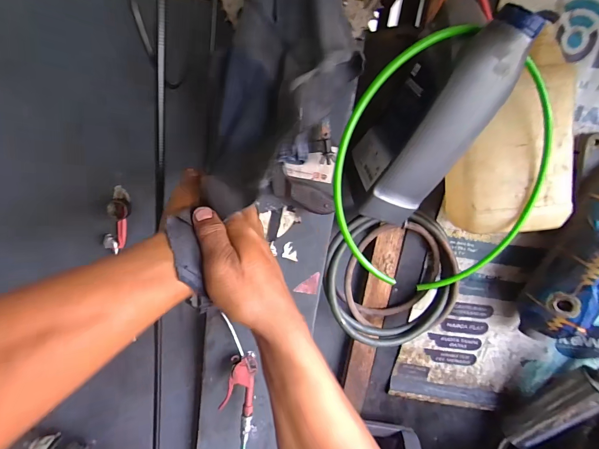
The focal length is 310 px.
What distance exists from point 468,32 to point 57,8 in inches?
25.16

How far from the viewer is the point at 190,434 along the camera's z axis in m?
0.782

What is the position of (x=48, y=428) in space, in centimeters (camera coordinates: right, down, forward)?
(-60.2, 49.1, 75.5)

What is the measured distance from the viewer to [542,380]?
0.744m

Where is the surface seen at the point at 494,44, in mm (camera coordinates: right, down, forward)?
(238, -221, 386)

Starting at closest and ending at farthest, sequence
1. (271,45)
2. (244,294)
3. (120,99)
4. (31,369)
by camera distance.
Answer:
(31,369) < (244,294) < (271,45) < (120,99)

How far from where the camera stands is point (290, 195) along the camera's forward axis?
51.2 cm

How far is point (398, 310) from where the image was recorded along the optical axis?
2.421 feet

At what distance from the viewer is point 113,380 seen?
28.78 inches

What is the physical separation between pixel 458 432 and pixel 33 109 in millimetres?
1197

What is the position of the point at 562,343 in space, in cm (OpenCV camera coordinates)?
(60.0, 27.2, 71.9)

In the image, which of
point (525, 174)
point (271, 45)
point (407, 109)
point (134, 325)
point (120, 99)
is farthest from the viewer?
point (120, 99)

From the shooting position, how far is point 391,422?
2.647ft

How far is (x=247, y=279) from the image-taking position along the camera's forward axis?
251 millimetres

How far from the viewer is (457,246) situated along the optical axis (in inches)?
27.37

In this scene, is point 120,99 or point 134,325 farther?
point 120,99

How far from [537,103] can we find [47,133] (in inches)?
33.20

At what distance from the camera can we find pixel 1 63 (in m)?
0.542

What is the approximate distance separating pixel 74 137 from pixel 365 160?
547 millimetres

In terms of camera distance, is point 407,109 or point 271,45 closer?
point 271,45

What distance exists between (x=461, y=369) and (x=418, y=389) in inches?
4.52

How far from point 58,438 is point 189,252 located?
83.9cm

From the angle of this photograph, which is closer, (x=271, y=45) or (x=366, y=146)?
(x=271, y=45)
